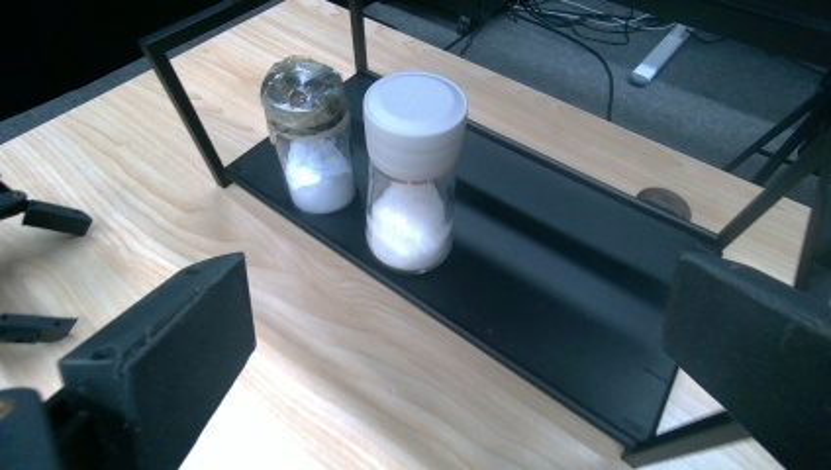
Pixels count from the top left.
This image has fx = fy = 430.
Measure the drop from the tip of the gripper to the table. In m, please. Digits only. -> 0.203
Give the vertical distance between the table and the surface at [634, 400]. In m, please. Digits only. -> 0.016
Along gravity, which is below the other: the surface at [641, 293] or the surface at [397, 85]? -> surface at [641, 293]
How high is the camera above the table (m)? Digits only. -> 0.297
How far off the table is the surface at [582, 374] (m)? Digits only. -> 0.015
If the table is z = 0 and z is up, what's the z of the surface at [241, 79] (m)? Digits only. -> 0.000
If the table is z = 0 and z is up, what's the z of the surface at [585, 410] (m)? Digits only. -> 0.017
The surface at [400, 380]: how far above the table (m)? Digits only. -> 0.000
